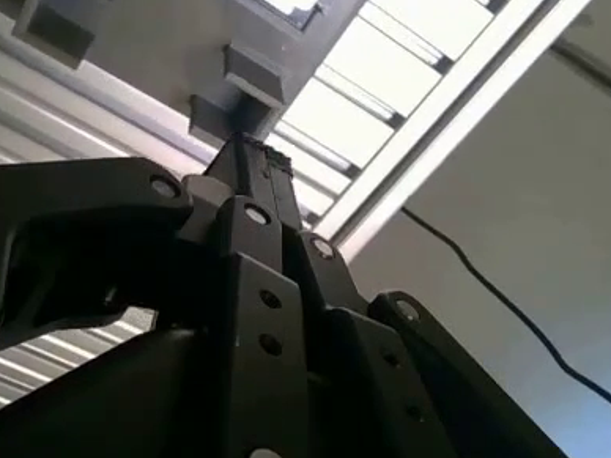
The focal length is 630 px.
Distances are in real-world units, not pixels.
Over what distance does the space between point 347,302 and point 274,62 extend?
234 millimetres

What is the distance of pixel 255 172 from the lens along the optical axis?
0.455 feet

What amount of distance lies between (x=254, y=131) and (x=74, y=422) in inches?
9.76

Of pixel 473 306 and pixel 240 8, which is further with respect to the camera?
pixel 473 306

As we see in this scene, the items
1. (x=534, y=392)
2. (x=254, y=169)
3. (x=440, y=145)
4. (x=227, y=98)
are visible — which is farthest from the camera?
(x=534, y=392)

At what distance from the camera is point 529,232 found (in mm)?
1511

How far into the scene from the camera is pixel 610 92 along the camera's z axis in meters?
0.58

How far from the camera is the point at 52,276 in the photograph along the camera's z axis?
0.09 meters

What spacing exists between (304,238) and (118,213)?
0.04 metres

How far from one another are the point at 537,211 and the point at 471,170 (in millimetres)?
202

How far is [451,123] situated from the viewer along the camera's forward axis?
1.186ft

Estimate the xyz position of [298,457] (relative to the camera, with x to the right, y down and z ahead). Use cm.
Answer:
(-0.1, 2.4, 6.8)

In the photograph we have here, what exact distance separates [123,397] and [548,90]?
1.36 meters

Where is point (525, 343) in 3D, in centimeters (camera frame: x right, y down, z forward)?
(57.5, 30.2, 174.3)

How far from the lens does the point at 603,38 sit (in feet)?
4.06

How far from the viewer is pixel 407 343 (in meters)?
0.11

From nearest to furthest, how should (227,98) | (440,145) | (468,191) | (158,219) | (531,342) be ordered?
(158,219)
(227,98)
(440,145)
(468,191)
(531,342)

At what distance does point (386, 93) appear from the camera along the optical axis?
349mm

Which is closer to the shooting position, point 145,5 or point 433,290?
point 145,5

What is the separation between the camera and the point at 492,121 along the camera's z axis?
132.9 cm

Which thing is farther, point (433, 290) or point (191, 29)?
point (433, 290)

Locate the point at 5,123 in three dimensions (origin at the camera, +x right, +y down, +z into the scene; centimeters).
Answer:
(-16.9, -5.9, 33.1)

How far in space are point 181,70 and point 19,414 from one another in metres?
0.28
